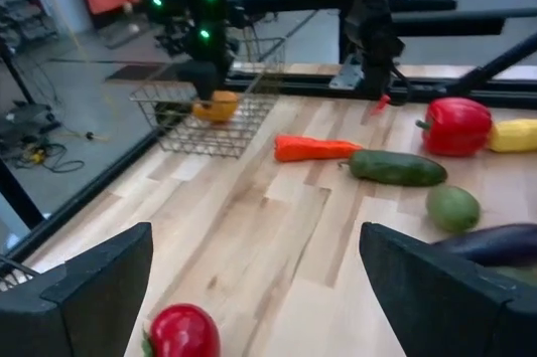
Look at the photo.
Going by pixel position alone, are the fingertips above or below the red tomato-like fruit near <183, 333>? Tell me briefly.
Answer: The fingertips appear above the red tomato-like fruit near <183, 333> in the picture.
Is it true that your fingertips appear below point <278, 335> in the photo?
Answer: No.
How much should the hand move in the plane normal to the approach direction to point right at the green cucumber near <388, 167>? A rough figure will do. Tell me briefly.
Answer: Move 207 mm to the right and 81 mm down.
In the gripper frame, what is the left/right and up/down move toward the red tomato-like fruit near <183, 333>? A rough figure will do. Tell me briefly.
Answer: I'd say 48 mm to the left and 158 mm down.
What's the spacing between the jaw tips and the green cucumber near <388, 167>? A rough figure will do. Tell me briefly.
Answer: Approximately 396 mm.
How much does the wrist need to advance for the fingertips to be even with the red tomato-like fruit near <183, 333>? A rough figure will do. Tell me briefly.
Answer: 114 mm or so.
